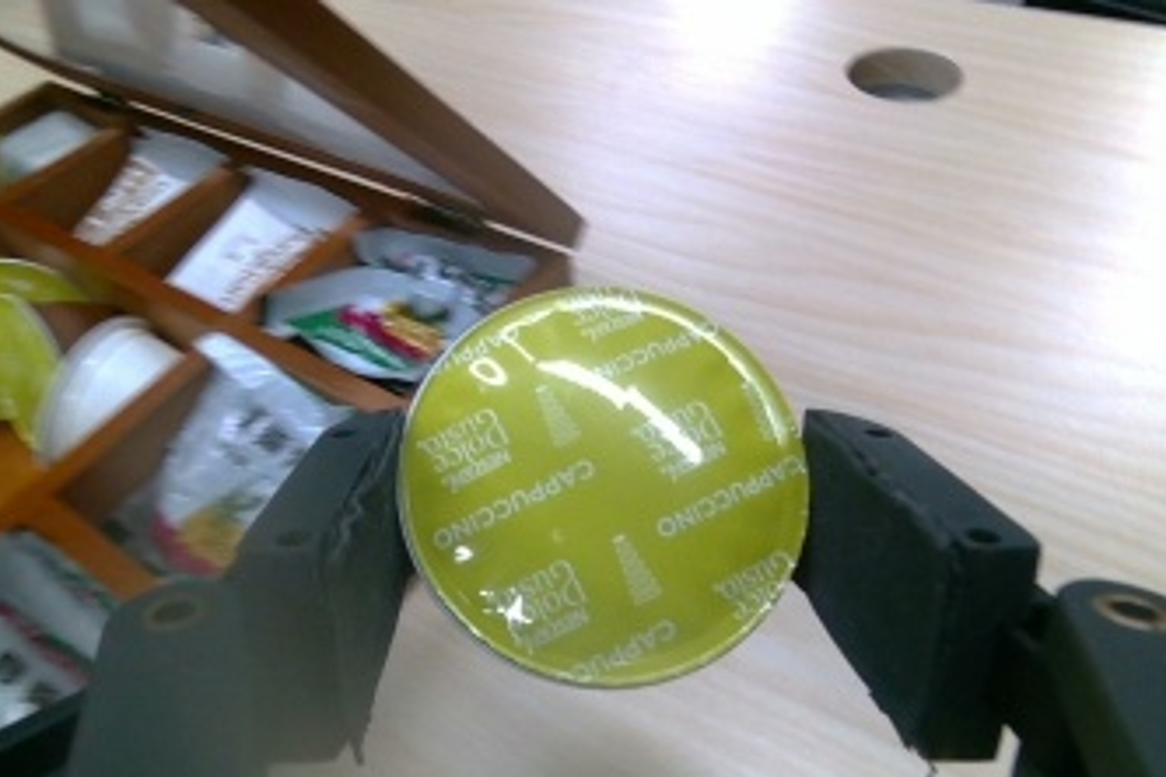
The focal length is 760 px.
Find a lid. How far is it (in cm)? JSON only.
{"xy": [604, 463], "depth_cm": 9.1}
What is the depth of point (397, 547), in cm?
9.3
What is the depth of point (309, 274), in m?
0.214
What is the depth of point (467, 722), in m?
0.184
